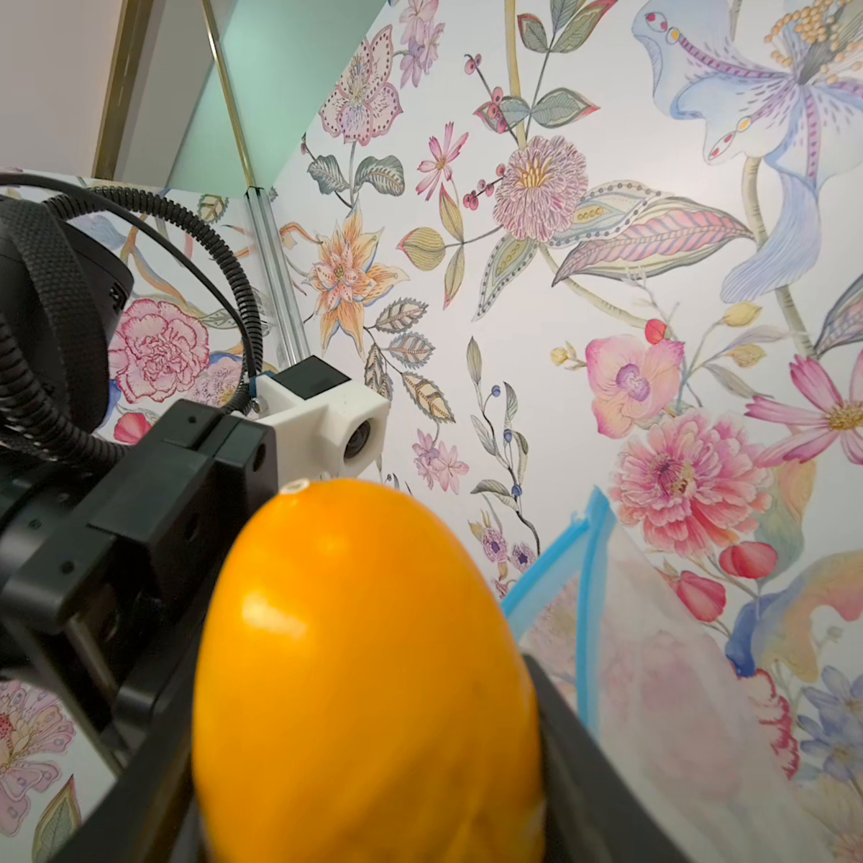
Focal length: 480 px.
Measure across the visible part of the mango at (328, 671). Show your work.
Actual span ~ 5.1 cm
Edges: (196, 671), (526, 671)
Span in pixels = 526 - 196 = 330 px
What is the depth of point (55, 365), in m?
0.150
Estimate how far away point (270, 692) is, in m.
0.065
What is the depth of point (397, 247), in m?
0.611
